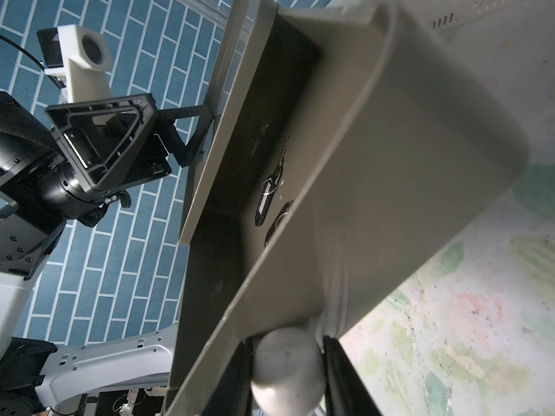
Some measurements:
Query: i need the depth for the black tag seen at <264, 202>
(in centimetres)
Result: 22.8 cm
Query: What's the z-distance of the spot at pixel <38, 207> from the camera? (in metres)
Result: 0.249 m
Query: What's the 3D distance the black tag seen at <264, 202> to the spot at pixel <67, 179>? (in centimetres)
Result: 20.2 cm
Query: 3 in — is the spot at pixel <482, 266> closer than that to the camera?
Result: no
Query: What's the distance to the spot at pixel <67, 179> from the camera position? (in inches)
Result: 9.6 in
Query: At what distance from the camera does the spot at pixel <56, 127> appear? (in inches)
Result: 7.2 in
